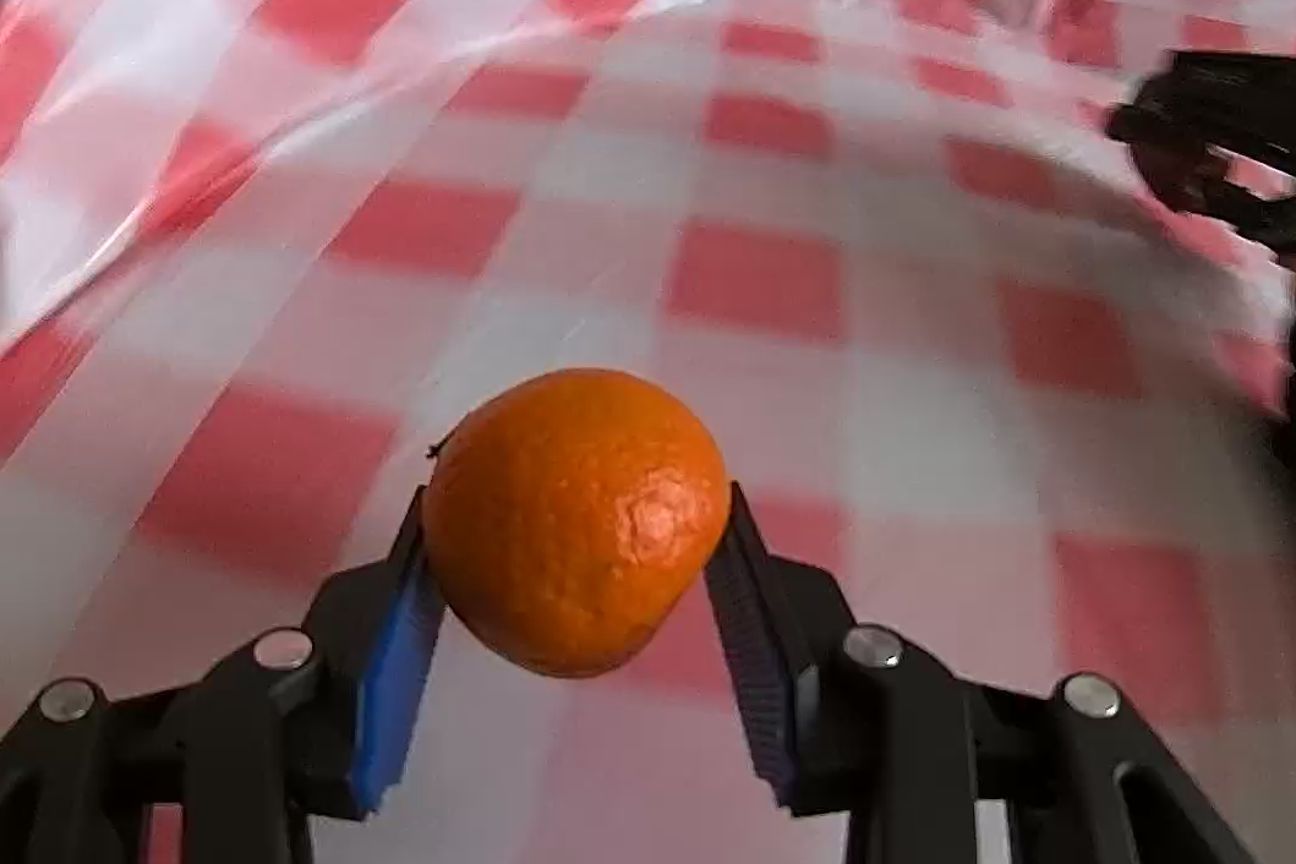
Operator: If you stretched a string from the orange @ [574, 501] straight to the red-and-white checked cloth @ [391, 87], how long would it be?
Robot: Close to 11.4 in.
Operator: Could you tell me the width of the orange?
Robot: Approximately 1.5 in.
Operator: What's the range from the camera to the red-and-white checked cloth?
Robot: Looks like 13.1 in.
